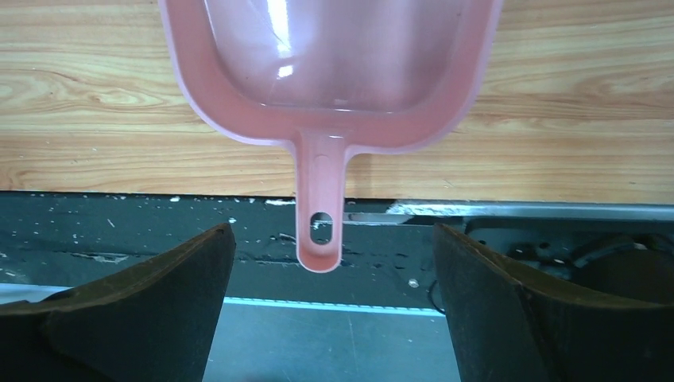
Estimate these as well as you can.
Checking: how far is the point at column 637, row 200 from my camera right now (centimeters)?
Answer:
20.5 cm
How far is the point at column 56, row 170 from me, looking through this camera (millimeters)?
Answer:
246 mm
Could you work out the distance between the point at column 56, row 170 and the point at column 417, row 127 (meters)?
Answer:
0.256 m
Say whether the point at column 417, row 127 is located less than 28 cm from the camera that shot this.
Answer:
yes
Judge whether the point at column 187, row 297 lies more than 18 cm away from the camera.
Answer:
no
